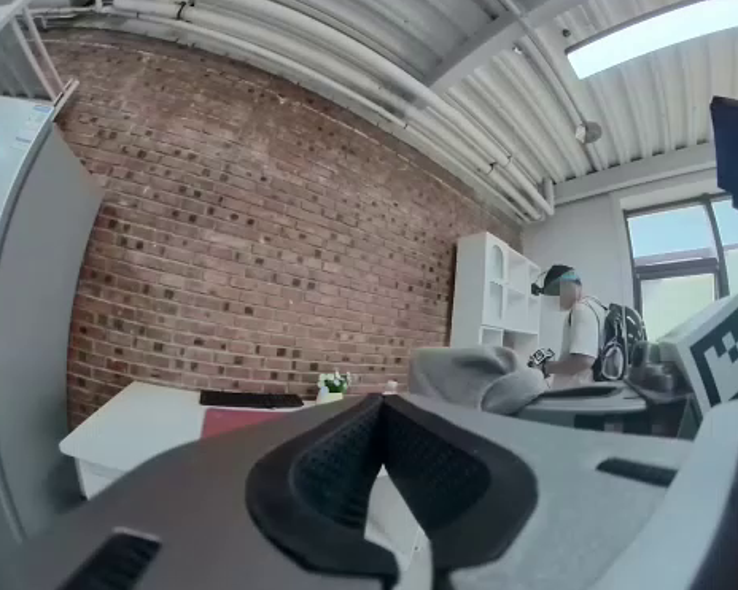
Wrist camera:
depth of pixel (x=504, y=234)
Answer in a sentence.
Pixel (x=504, y=234) is at a depth of 234.4 centimeters.
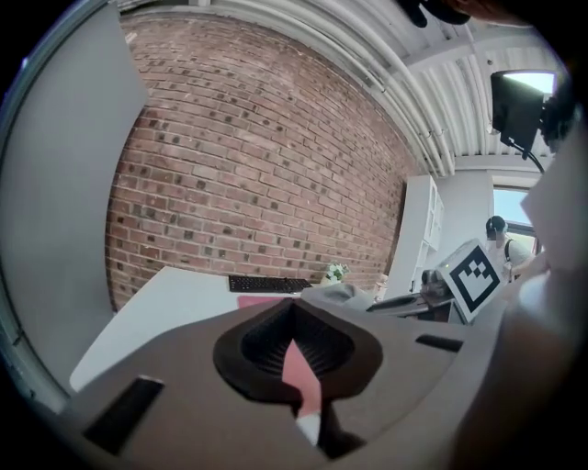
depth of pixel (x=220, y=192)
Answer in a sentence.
Pixel (x=220, y=192) is at a depth of 57.5 centimeters.
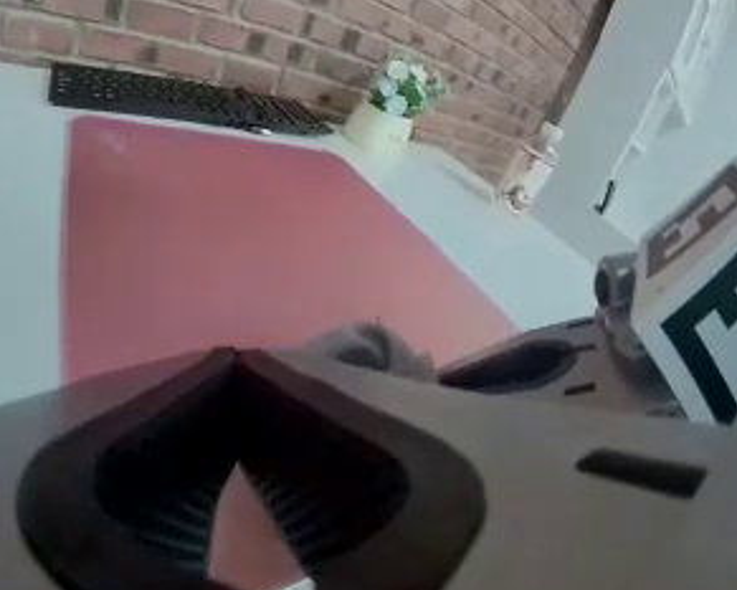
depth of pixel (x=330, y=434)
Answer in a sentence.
Pixel (x=330, y=434) is at a depth of 8.4 centimeters.
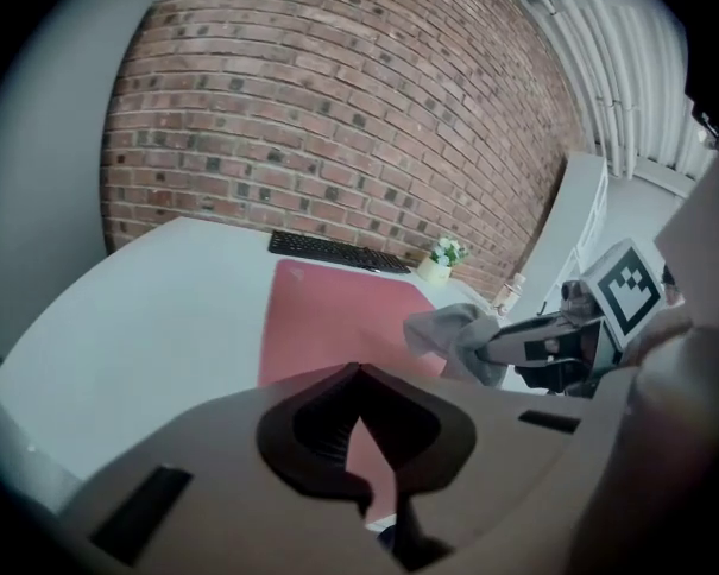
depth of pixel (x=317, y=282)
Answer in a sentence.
Pixel (x=317, y=282) is at a depth of 36.4 centimeters.
